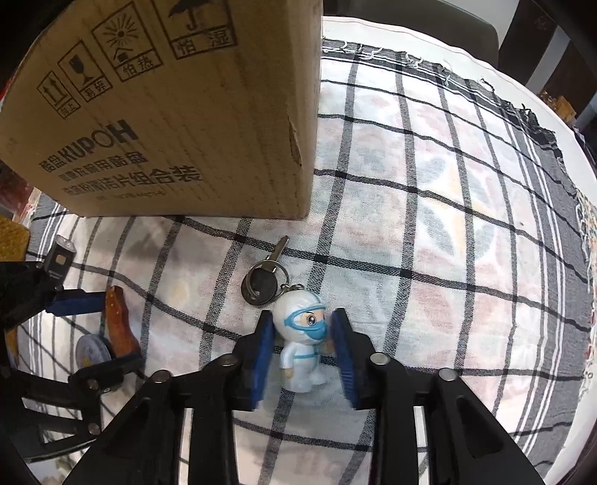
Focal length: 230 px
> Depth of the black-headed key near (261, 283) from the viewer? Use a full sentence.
The distance between the lens and the black-headed key near (261, 283) is 12.7cm.
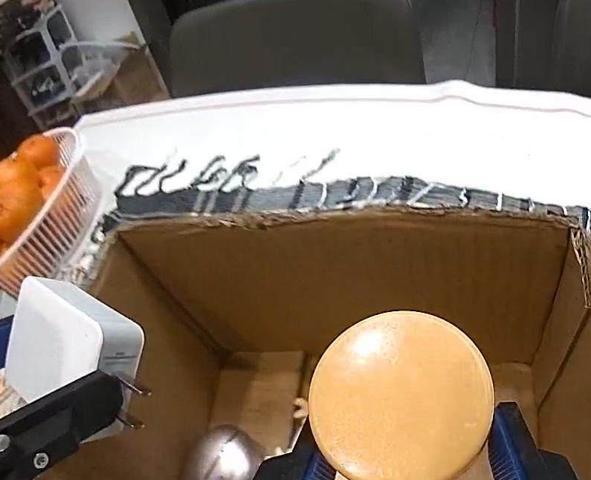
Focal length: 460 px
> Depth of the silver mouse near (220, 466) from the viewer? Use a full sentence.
The distance between the lens and the silver mouse near (220, 466) is 25.2cm.
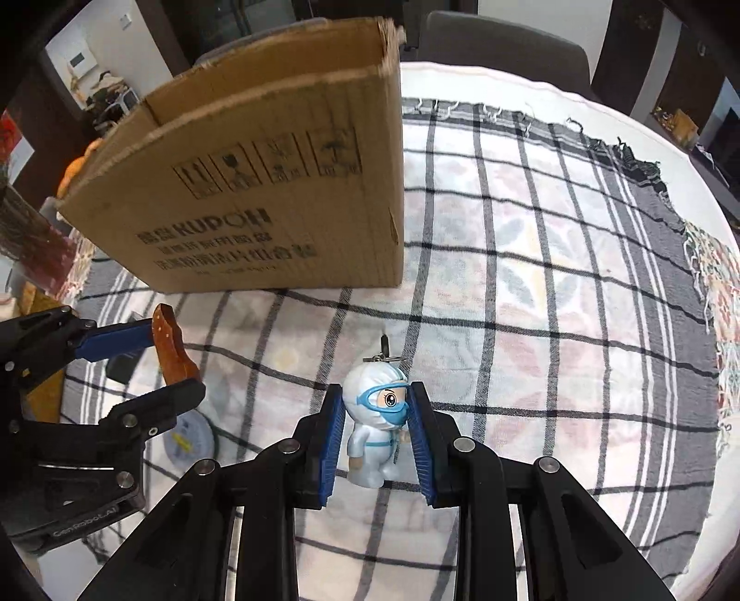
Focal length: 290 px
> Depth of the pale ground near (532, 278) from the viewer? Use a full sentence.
The distance between the lens and the pale ground near (532, 278) is 19.6cm.
